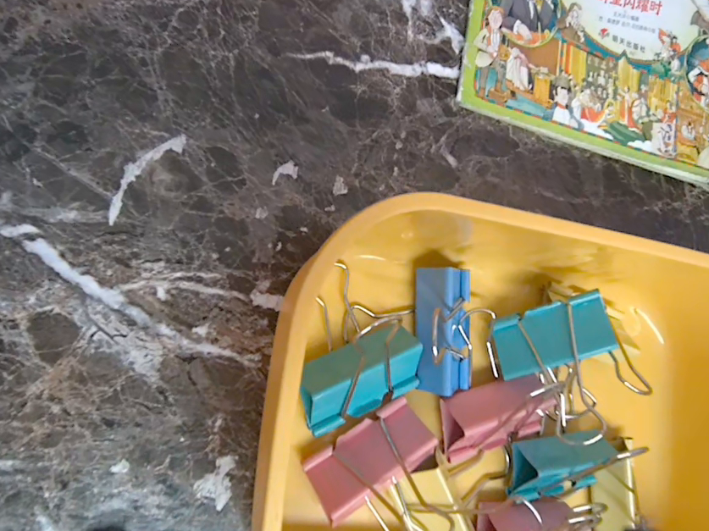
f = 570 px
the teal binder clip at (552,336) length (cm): 5.3
